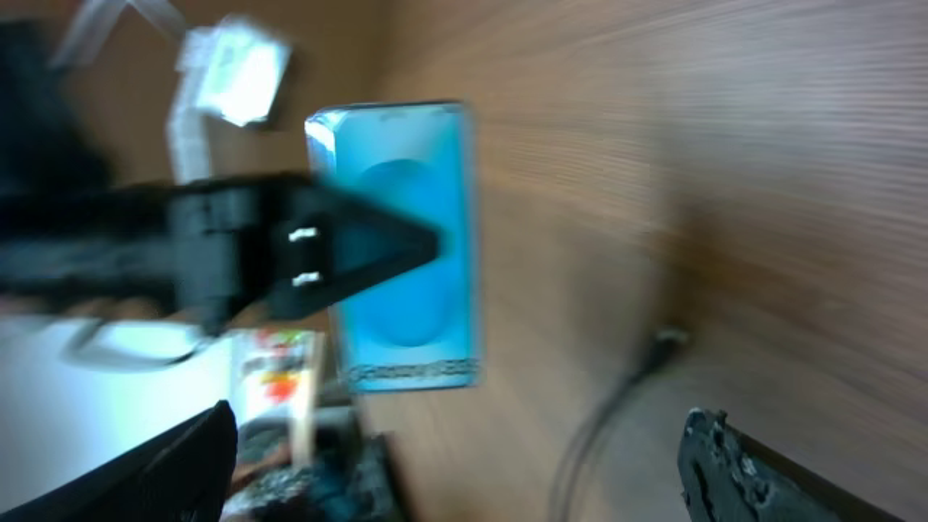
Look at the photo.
[request] How far is the phone from me, looking through this camera? [m] A rough figure will do. Number only.
[reply] 0.22
[request] Exercise: find the lateral displacement from the fingertips to the phone. [m] A rough figure will do.
[reply] left 0.03
[request] I'm the arm. In my wrist camera, how far is the phone above or below where I'm pointing? [m] A rough figure will do.
[reply] up 0.03
